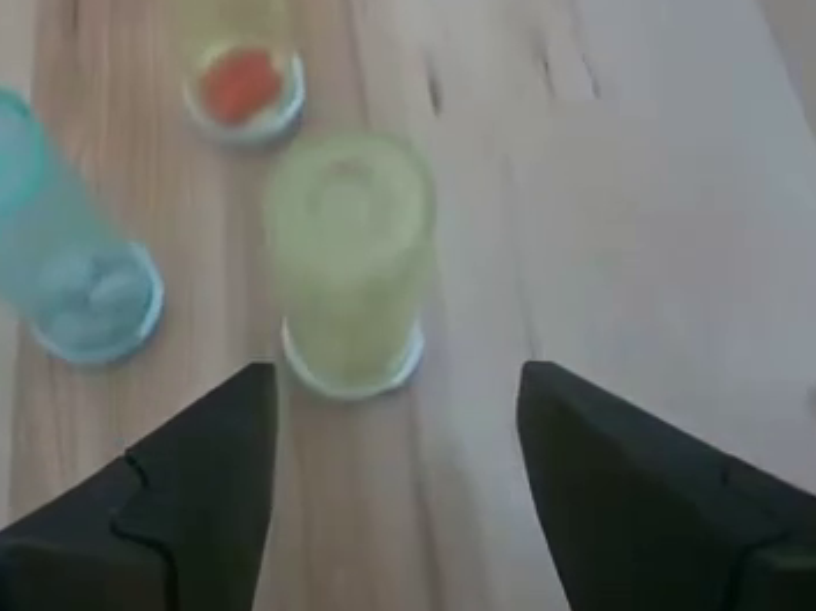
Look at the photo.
**Question:** With the camera looking straight north, which compass direction, east or west, leads from the pale yellow bottle at (350, 262) toward the green bottle at (19, 225)?
**Answer:** west

**Question:** To turn away from the green bottle at (19, 225), should the wrist camera pan right or left?
**Answer:** right

